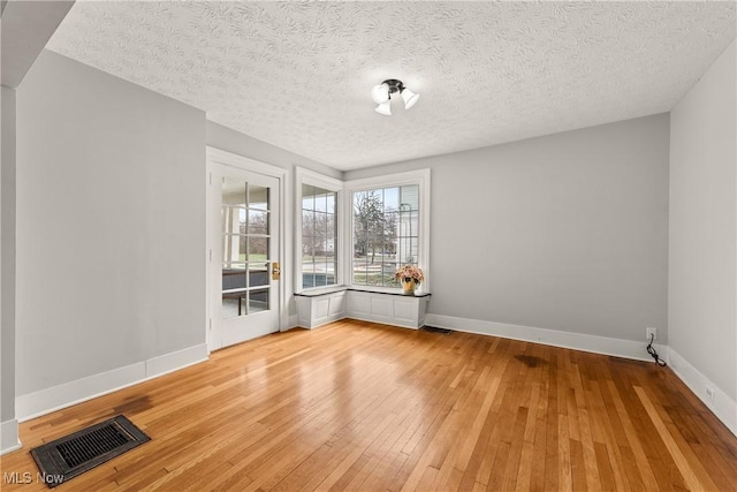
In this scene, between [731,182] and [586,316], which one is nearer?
[731,182]

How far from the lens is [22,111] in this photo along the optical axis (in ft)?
7.12

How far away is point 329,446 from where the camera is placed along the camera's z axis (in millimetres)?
1896

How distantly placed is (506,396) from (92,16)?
12.9 ft

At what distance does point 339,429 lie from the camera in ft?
6.82

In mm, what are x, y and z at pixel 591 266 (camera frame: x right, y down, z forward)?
(2606, 242, 3646)

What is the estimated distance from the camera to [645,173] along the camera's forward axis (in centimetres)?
337

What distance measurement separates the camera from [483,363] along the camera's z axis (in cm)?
326

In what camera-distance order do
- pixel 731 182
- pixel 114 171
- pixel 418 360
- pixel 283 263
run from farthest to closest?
1. pixel 283 263
2. pixel 418 360
3. pixel 114 171
4. pixel 731 182

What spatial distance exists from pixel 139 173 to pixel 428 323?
4014mm

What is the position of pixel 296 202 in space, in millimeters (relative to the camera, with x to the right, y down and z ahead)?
(-1064, -647, 4609)

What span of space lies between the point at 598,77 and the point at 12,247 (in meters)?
4.34

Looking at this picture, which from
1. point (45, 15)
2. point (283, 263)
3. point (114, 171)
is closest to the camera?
point (45, 15)

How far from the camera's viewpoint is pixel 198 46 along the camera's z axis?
222cm

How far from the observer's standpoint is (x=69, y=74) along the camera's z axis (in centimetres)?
238

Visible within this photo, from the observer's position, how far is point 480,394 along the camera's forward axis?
2576 millimetres

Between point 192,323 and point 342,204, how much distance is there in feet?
10.3

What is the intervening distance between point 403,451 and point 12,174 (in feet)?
9.33

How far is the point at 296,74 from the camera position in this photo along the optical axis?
2555 mm

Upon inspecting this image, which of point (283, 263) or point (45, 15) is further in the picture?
point (283, 263)

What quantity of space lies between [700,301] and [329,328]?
395 cm

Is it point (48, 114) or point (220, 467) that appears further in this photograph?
point (48, 114)

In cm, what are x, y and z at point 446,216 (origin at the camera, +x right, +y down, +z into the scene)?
(116, -45, 466)
